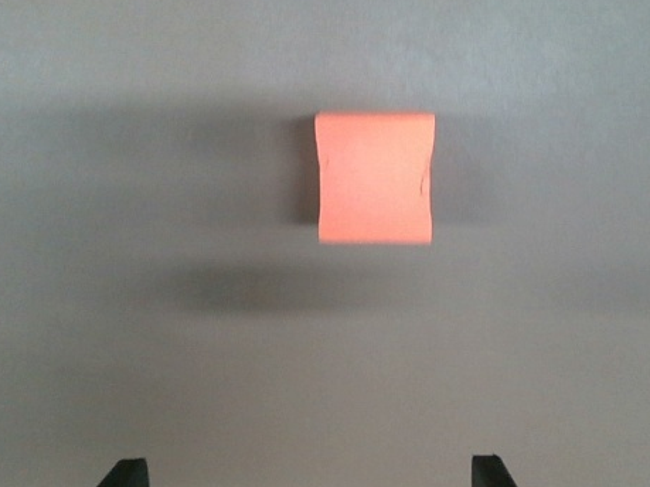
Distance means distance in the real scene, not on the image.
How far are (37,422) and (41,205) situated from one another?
15.8cm

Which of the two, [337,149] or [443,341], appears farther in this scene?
[443,341]

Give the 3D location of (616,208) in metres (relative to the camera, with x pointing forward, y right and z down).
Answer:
(0.322, 0.176, -0.021)

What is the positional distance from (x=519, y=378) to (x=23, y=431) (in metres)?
0.349

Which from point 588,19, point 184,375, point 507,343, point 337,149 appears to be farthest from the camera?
point 184,375

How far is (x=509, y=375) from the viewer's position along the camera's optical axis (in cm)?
35.4

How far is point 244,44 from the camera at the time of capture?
12.45 inches

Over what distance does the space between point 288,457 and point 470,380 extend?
0.139 meters

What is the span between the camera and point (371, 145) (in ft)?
0.890

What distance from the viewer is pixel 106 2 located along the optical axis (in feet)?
1.037

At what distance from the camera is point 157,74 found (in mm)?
324

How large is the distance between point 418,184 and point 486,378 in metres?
0.156

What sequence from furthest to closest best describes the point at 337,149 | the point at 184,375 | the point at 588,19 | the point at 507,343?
the point at 184,375
the point at 507,343
the point at 588,19
the point at 337,149

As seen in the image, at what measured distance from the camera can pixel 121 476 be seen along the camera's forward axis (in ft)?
0.445

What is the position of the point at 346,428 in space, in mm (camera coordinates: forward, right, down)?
(372, 15, 127)

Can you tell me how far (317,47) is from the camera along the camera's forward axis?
313mm

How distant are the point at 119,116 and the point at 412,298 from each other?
0.209 m

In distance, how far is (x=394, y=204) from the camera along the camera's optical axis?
27.8 centimetres

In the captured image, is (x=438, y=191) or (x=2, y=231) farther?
(x=2, y=231)

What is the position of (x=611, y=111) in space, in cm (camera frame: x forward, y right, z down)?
(30.9, 16.4, -7.6)

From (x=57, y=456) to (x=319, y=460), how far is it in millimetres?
190

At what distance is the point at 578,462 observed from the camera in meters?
0.365

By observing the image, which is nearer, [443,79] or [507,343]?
[443,79]
